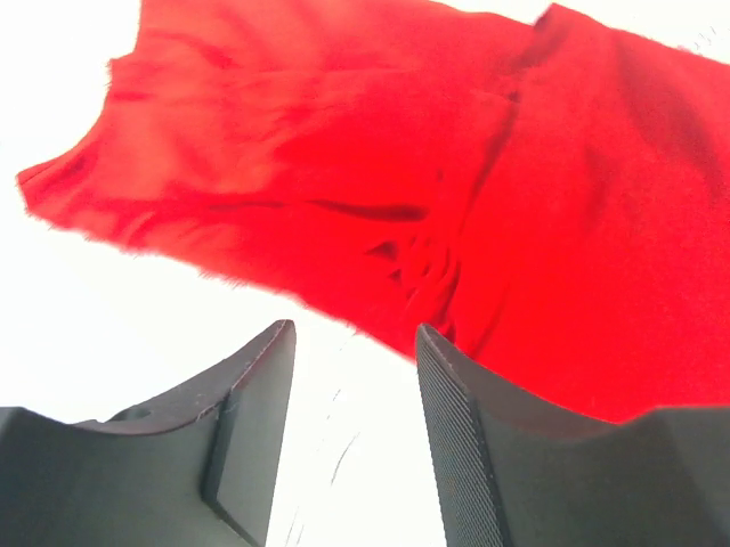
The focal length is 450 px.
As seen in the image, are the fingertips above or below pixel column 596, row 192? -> below
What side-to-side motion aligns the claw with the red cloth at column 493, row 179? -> right 0.062 m
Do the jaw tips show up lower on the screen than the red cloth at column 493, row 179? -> yes
